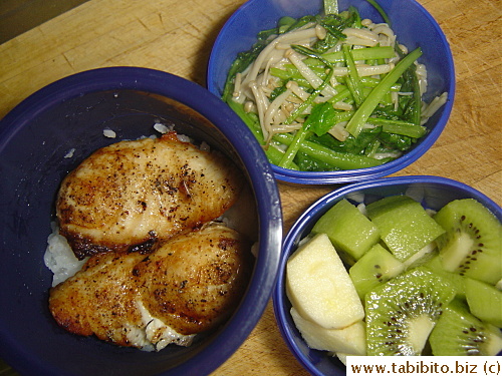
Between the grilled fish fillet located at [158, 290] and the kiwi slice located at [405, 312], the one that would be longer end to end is the grilled fish fillet.
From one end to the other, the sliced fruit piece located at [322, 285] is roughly 4.2 centimetres.
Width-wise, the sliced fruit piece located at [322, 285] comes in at 2.9 centimetres.
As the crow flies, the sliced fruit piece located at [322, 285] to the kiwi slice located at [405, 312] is 4.1 centimetres.
